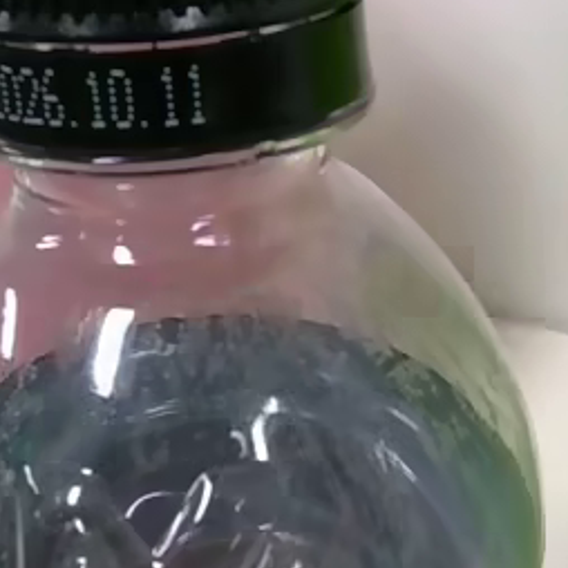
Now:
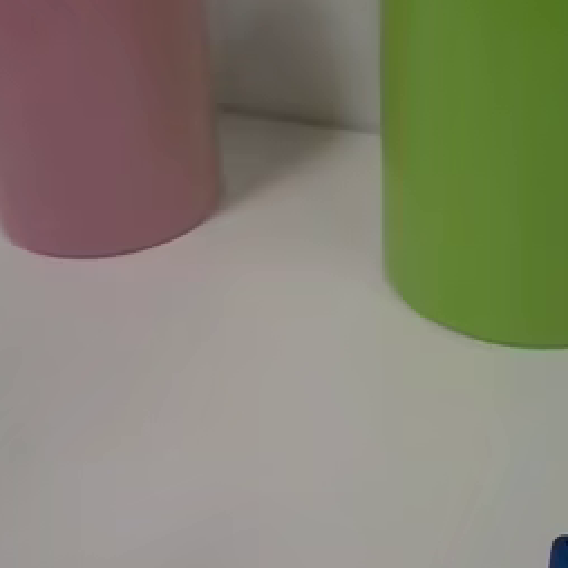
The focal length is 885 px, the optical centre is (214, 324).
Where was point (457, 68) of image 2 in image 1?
out of view
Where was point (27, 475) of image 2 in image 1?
out of view
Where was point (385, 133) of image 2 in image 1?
out of view
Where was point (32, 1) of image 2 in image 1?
out of view
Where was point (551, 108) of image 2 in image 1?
out of view
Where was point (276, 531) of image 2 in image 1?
out of view
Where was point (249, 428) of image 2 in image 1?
out of view
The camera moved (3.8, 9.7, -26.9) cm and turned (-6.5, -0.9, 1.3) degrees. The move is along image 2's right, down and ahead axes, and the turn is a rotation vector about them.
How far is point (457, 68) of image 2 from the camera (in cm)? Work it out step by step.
Same point in image 1: out of view, so can't triangulate
Depth by eye: about 35.2 cm
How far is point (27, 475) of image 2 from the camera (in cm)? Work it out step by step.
Same point in image 1: out of view, so can't triangulate
Depth by eye: about 38.5 cm
